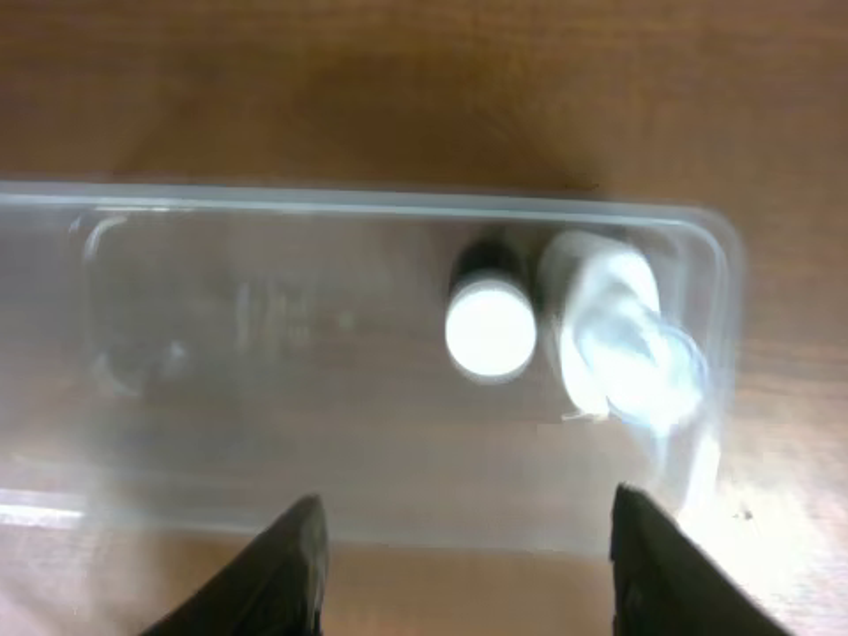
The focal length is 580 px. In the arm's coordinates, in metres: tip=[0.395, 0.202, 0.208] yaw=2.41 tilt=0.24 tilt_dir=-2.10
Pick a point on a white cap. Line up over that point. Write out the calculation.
White cap: pixel (490, 320)
Where the gripper would land: (462, 364)
Offset right in the picture ≈ 0.009 m
Offset up in the picture ≈ 0.015 m
Picture right, in the arm's axes = (cos(yaw), sin(yaw)) = (cos(2.41), sin(2.41)) = (-0.744, 0.668)
Picture up, in the arm's axes = (-sin(yaw), cos(yaw)) = (-0.668, -0.744)
Move = offset right * picture right + offset up * picture up = 0.009 * (-0.744, 0.668) + 0.015 * (-0.668, -0.744) = (-0.017, -0.005) m
Goal = tip + move = (0.395, 0.202) + (-0.017, -0.005) = (0.378, 0.197) m
Distance to move = sqrt((-0.017)^2 + (-0.005)^2) = 0.018 m
Lined up before moving (within 0.02 m)? 0.018 < 0.02, so yes
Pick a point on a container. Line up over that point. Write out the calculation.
Container: pixel (172, 364)
Where the gripper would land: (462, 364)
Offset right in the picture ≈ -0.166 m
Offset up in the picture ≈ -0.039 m
Picture right, in the arm's axes = (cos(yaw), sin(yaw)) = (cos(2.41), sin(2.41)) = (-0.744, 0.668)
Picture up, in the arm's axes = (-sin(yaw), cos(yaw)) = (-0.668, -0.744)
Move = offset right * picture right + offset up * picture up = -0.166 * (-0.744, 0.668) + (-0.039) * (-0.668, -0.744) = (0.150, -0.082) m
Goal = tip + move = (0.395, 0.202) + (0.150, -0.082) = (0.545, 0.120) m
Distance to move = sqrt(0.150^2 + (-0.082)^2) = 0.171 m
Lined up before moving (within 0.02 m)? 0.171 >= 0.02, so no
